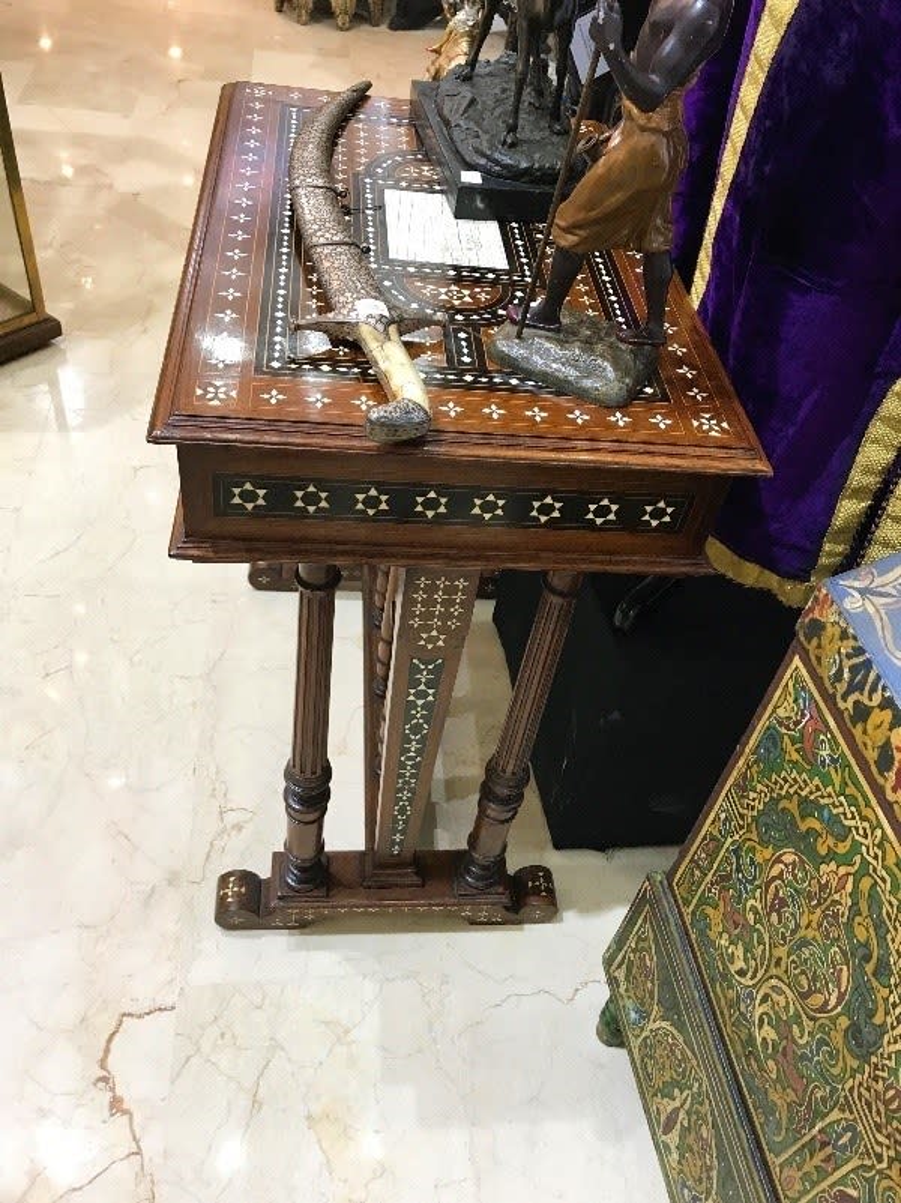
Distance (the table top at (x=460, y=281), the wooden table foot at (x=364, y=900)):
86cm
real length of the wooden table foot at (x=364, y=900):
45cm
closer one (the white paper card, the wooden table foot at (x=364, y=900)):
The white paper card
